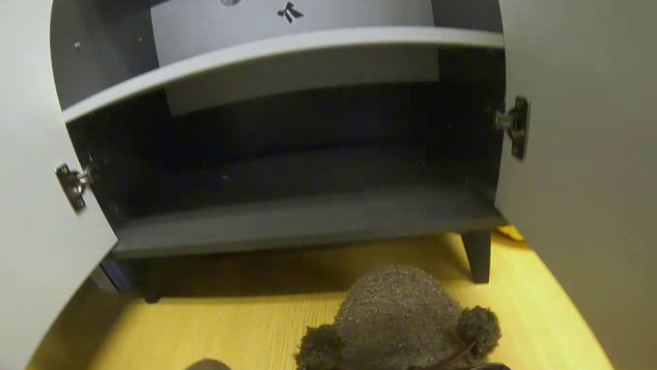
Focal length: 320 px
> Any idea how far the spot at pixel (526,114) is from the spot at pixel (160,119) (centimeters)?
54.8 cm
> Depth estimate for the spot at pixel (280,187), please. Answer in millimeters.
401 mm
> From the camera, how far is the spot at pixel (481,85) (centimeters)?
30.0 cm
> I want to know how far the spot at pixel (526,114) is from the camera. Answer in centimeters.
21.4 cm
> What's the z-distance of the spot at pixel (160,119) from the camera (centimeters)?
49.8 cm
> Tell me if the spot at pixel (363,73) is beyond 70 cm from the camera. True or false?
False
